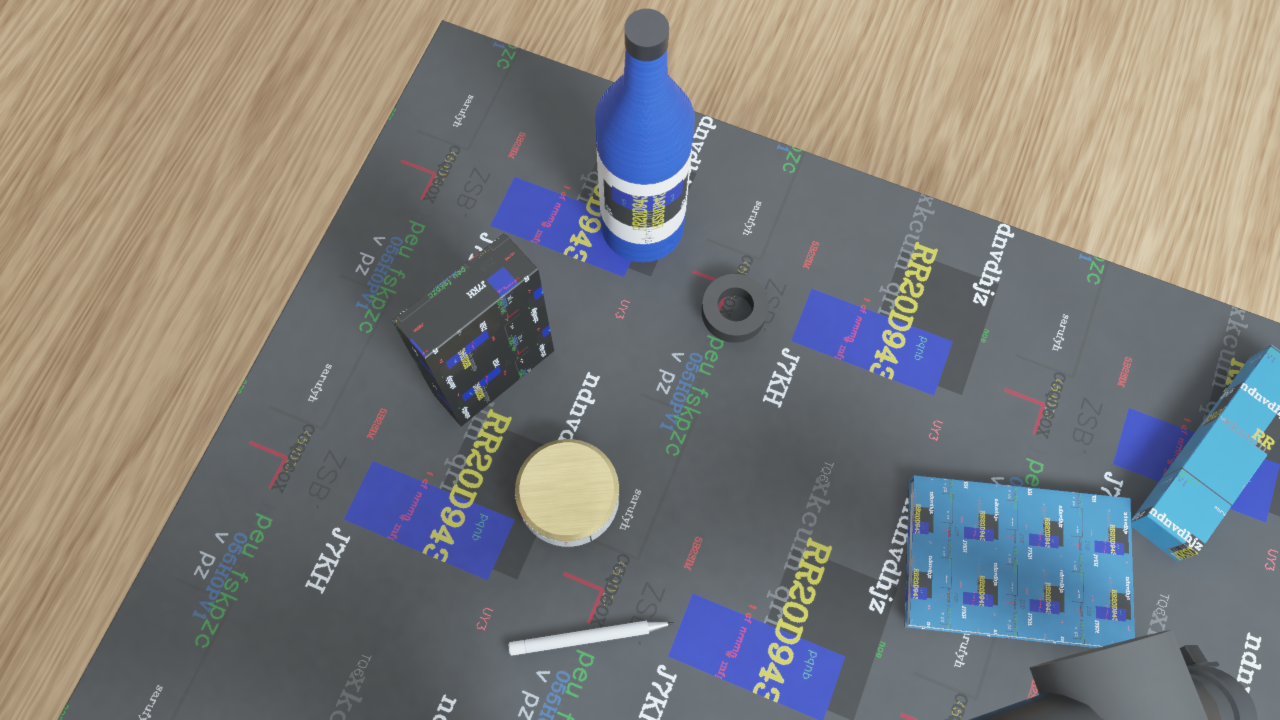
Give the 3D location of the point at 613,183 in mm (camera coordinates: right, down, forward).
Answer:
(-21, -140, 901)

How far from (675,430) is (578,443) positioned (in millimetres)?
91

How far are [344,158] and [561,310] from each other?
3.406 ft

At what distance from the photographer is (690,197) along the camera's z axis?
1.05 metres

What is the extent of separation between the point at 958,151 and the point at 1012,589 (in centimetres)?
116.6

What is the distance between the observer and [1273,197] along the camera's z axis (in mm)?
1900

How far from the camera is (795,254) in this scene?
3.381ft

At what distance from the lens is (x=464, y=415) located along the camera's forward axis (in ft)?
3.14

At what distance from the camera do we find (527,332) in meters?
0.91

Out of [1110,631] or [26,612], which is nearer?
[1110,631]

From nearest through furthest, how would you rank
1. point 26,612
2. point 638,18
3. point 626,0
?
point 638,18 < point 26,612 < point 626,0

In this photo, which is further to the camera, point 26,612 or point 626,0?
point 626,0

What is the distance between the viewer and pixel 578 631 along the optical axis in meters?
0.92

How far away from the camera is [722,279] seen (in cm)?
100.1

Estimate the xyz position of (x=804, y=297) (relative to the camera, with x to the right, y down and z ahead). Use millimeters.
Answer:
(147, -56, 1017)

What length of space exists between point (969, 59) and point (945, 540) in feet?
4.24

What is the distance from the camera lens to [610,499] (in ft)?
3.02

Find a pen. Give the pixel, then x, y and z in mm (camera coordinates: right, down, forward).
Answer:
(585,637), at (-44, 223, 910)
